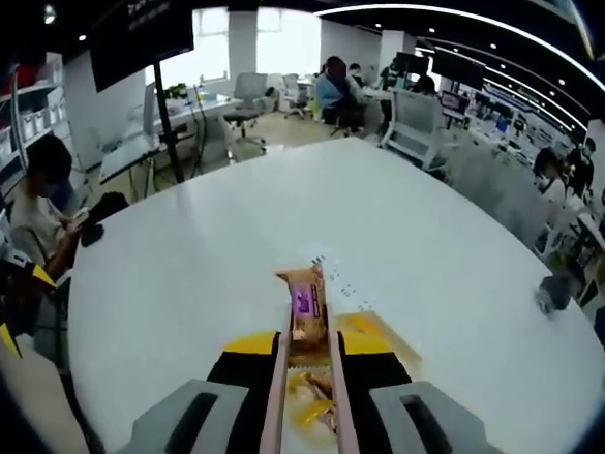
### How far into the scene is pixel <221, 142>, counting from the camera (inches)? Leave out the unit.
95.4

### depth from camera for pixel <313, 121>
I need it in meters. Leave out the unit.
3.745

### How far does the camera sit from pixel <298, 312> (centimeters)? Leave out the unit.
13.3

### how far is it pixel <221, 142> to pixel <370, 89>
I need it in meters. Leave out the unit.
2.689

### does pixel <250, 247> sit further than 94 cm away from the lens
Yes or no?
No

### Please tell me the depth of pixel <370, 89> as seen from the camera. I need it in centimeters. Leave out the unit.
317.4

